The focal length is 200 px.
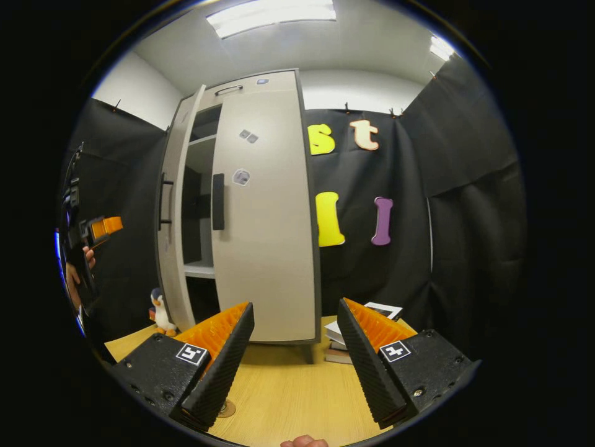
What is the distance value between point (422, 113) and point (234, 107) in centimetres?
140.7

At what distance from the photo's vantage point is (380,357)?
64 millimetres

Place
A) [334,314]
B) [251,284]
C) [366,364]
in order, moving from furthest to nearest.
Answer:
[334,314]
[251,284]
[366,364]

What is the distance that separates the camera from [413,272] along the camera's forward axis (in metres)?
1.040

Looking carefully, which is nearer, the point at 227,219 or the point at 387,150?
the point at 227,219

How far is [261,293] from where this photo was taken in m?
0.396

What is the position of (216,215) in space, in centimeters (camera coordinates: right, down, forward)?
(-17.8, -2.0, 40.9)

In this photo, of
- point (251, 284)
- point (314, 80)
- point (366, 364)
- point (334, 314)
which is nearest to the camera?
point (366, 364)

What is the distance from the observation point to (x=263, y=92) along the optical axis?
18.31 inches

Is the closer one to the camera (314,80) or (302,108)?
(302,108)

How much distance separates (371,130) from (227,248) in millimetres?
1208

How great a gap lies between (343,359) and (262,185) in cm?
56.2

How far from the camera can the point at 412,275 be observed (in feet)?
3.404

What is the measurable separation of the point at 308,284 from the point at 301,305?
56 mm

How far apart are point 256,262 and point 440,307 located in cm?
126.7

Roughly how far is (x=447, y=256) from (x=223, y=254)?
1.249m

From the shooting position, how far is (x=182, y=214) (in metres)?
0.639

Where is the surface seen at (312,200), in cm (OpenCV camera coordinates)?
(3.1, -5.6, 41.6)

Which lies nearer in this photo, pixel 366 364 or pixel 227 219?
pixel 366 364

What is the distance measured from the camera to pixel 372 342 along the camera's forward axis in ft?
0.267

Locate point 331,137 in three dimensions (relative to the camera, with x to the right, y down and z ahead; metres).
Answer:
(0.201, -0.561, 1.026)

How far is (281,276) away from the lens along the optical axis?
398 millimetres

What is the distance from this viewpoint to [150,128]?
939 millimetres
